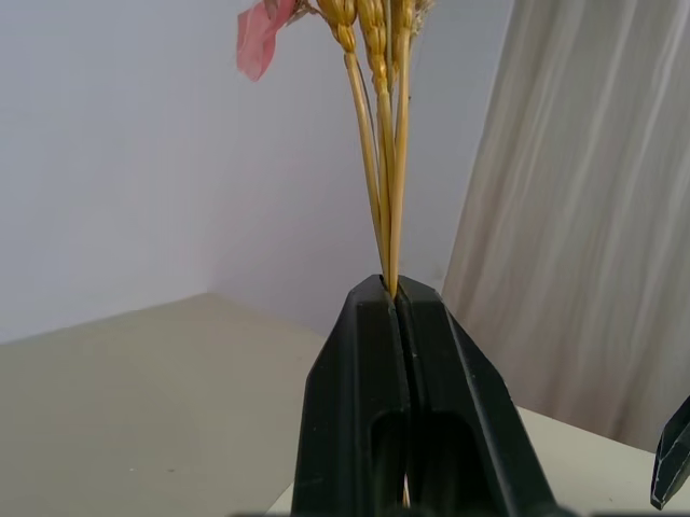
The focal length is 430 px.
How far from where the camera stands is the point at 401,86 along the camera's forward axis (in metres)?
0.09

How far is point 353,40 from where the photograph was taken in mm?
103

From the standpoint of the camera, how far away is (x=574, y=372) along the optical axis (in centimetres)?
120.0

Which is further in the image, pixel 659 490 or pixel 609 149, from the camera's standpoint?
pixel 609 149

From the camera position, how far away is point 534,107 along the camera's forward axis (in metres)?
1.19

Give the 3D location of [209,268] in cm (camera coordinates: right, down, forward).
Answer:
(-24.7, 1.5, 77.5)

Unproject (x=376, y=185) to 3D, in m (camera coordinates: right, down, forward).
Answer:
(0.007, -0.015, 0.088)

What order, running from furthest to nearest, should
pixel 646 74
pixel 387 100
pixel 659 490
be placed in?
pixel 646 74 → pixel 659 490 → pixel 387 100

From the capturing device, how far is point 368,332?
0.231 ft

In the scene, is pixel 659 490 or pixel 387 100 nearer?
pixel 387 100

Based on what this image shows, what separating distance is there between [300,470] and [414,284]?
0.140 feet

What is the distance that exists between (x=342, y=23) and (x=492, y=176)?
1.27 metres

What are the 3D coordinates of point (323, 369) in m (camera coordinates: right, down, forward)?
(-0.003, 0.017, 0.067)

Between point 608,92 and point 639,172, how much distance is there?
22.7 cm

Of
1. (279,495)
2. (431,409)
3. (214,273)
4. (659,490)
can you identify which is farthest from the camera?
(214,273)

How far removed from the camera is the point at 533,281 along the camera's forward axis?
4.078ft

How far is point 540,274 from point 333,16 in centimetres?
126.9

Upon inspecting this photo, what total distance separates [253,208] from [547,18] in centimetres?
97.6

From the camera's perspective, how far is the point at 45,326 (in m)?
0.52

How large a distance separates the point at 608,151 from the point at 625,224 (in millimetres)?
199

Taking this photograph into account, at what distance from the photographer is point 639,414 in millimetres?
1124

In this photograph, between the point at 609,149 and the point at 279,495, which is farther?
the point at 609,149

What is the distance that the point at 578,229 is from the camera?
45.94 inches
